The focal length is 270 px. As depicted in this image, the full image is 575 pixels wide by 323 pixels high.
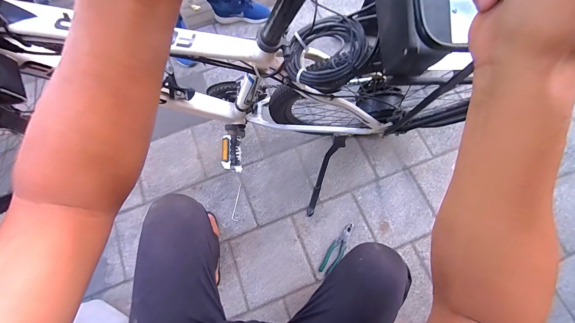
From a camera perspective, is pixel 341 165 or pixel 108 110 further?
pixel 341 165

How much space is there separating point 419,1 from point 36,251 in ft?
1.49

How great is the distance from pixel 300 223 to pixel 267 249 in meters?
0.16

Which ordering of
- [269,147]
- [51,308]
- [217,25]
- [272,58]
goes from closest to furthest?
1. [51,308]
2. [272,58]
3. [269,147]
4. [217,25]

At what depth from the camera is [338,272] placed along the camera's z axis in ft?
1.78

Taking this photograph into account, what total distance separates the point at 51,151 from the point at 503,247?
0.38m

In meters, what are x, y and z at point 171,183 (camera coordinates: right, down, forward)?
(-0.456, 0.086, 1.057)

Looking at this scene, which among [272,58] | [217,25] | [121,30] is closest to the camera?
[121,30]

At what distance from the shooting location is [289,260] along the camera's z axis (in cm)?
96.0

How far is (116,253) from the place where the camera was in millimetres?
977

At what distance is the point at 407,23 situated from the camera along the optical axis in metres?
0.34

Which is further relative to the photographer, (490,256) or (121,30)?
(490,256)

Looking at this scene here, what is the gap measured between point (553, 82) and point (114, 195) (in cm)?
36.1

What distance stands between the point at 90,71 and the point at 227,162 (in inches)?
16.54

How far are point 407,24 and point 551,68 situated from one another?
0.22 m

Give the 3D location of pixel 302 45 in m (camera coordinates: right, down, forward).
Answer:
(0.026, -0.209, 0.486)

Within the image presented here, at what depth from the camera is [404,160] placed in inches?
42.88

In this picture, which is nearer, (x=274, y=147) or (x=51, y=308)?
(x=51, y=308)

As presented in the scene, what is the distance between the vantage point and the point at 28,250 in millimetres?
215

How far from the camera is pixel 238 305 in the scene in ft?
3.02

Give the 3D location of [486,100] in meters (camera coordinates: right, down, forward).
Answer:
(0.144, -0.044, 0.196)

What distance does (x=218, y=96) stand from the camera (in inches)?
31.17

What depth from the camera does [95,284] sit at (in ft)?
3.08
